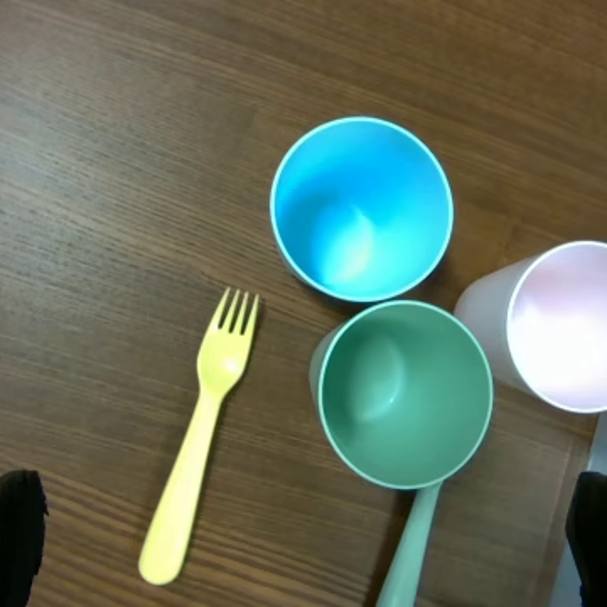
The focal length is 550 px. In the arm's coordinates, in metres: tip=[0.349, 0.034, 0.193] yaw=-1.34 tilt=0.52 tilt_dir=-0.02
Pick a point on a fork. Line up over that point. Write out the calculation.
Fork: at (228, 338)
Where the gripper would land: (253, 382)
Offset right in the picture ≈ -0.014 m
Offset up in the picture ≈ 0.024 m
Picture right, in the arm's axes = (cos(yaw), sin(yaw)) = (cos(-1.34), sin(-1.34)) = (0.229, -0.973)
Picture up, in the arm's axes = (-sin(yaw), cos(yaw)) = (0.973, 0.229)
Move = offset right × picture right + offset up × picture up = -0.014 × (0.229, -0.973) + 0.024 × (0.973, 0.229) = (0.020, 0.019) m
Goal = tip + move = (0.349, 0.034) + (0.020, 0.019) = (0.369, 0.053) m
Distance to move = √(0.020² + 0.019²) = 0.028 m
Lined up already (within 0.02 m)? 0.028 ≥ 0.02, so no
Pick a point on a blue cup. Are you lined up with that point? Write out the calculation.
Blue cup: at (363, 209)
Where the gripper would land: (253, 382)
Offset right in the picture ≈ 0.058 m
Offset up in the picture ≈ 0.095 m
Picture right, in the arm's axes = (cos(yaw), sin(yaw)) = (cos(-1.34), sin(-1.34)) = (0.229, -0.973)
Picture up, in the arm's axes = (-sin(yaw), cos(yaw)) = (0.973, 0.229)
Move = offset right × picture right + offset up × picture up = 0.058 × (0.229, -0.973) + 0.095 × (0.973, 0.229) = (0.106, -0.035) m
Goal = tip + move = (0.349, 0.034) + (0.106, -0.035) = (0.455, -0.001) m
Distance to move = √(0.106² + (-0.035)²) = 0.112 m
Lined up (within 0.02 m)? 0.112 ≥ 0.02, so no
